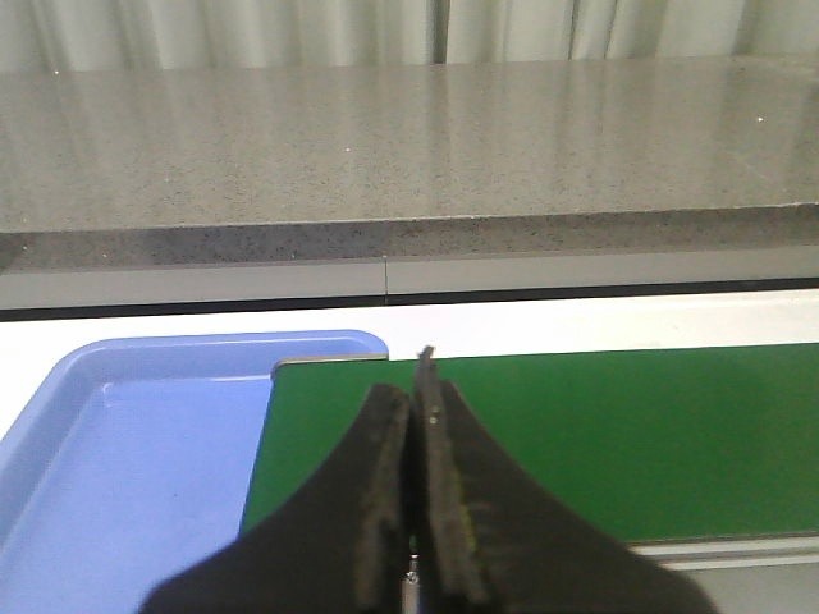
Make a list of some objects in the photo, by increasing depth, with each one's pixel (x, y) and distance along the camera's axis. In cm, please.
1. green board: [644, 445]; 35.9 cm
2. blue plastic tray: [131, 463]; 44.6 cm

